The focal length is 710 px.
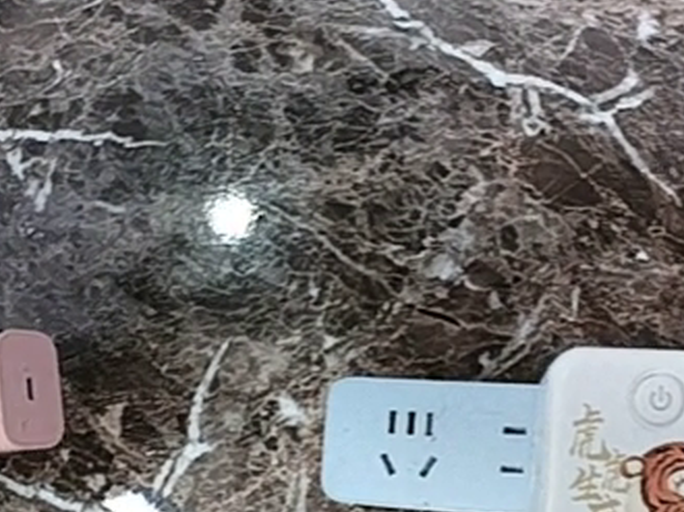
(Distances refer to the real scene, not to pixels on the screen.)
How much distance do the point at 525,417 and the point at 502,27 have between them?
16.4 centimetres

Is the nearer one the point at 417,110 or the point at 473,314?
the point at 473,314

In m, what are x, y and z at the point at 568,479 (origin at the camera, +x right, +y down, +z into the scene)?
(0.057, 0.054, 0.164)

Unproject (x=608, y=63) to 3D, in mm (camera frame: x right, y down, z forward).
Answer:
(112, -80, 276)

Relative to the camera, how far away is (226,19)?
323 mm

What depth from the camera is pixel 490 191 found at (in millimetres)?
275

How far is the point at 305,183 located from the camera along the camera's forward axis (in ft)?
0.962

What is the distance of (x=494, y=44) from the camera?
0.950 ft

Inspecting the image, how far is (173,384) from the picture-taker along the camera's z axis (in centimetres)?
28.5

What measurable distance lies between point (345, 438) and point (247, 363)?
0.201 feet

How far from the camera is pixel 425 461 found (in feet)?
0.750

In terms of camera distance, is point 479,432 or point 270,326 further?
point 270,326

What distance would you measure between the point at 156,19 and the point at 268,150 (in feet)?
0.329

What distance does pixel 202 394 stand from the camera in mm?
281

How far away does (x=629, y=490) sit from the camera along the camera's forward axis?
15.9cm

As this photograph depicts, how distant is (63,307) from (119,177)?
6.6cm

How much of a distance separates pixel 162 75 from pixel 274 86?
5.8 cm

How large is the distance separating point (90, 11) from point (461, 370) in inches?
10.32

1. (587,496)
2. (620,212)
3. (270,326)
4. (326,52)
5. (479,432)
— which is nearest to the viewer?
(587,496)

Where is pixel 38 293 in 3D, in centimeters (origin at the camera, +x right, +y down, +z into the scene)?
(-14.2, 1.7, 31.1)

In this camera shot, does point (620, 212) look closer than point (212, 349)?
Yes

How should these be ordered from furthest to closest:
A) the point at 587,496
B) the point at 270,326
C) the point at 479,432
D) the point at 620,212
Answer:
the point at 270,326, the point at 620,212, the point at 479,432, the point at 587,496

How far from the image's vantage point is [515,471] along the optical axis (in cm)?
22.1
